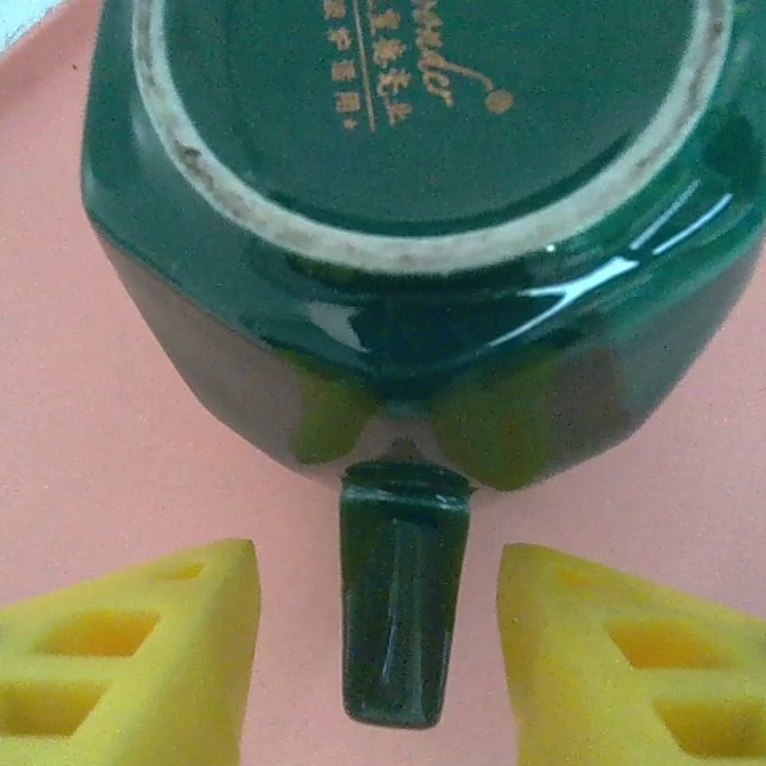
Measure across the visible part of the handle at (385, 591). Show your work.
Actual size ≈ 1.4 cm
Edges: (341, 587), (456, 599)
Size in the image = √((456 - 341)² + (599 - 587)²) = 116 px
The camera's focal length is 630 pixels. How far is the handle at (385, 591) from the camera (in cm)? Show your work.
Distance from the camera = focal length × actual size / size in the image = 630 × 1.4 / 116 = 7.6 cm
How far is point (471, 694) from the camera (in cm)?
14.2
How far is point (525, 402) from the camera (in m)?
0.054
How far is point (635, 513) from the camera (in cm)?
14.6
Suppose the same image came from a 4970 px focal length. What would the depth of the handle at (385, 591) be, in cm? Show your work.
Distance from the camera = focal length × actual size / size in the image = 4970 × 1.4 / 116 = 60.0 cm
